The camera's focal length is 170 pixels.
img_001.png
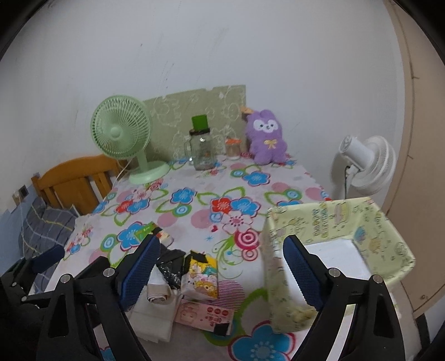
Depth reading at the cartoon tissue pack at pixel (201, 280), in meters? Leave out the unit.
0.216

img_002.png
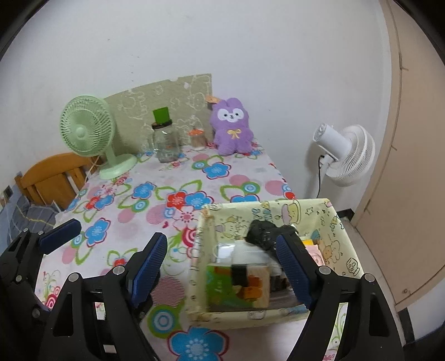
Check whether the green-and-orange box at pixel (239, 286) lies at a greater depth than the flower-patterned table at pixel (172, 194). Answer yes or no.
no

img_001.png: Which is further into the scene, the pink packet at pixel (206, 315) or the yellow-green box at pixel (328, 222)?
yellow-green box

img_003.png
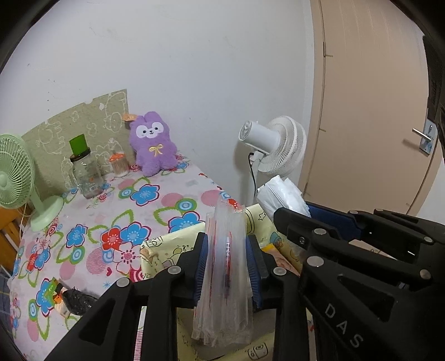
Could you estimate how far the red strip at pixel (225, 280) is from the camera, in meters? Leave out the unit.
0.095

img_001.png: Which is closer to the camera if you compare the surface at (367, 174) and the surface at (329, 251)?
surface at (329, 251)

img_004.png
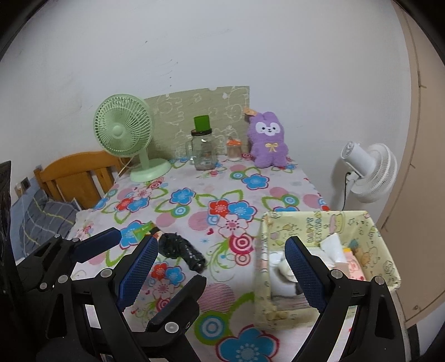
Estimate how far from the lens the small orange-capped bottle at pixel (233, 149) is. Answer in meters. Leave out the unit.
0.626

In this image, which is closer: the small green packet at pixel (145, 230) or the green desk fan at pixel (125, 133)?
small green packet

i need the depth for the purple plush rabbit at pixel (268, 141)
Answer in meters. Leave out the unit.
0.561

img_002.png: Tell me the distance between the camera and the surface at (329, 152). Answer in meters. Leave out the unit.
0.593

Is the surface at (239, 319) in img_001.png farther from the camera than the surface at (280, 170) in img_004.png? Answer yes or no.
no

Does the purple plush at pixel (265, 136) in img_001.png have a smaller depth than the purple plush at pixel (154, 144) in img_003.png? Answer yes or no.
no

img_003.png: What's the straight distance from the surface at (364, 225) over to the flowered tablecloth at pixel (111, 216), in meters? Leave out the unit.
0.453

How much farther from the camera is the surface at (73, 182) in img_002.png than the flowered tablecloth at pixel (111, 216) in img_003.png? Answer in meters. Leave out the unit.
0.346

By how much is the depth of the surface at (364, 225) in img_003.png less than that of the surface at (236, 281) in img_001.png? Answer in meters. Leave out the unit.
0.158

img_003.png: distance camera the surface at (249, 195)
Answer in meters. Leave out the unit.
1.074

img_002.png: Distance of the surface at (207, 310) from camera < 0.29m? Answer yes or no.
yes

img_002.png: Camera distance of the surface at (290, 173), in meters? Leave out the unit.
0.834

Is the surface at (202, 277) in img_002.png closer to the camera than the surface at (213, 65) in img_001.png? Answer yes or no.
yes

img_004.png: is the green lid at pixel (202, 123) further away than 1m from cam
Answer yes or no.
no

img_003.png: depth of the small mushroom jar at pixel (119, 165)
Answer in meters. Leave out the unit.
0.481

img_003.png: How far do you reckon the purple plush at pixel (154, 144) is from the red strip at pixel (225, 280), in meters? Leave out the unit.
0.481

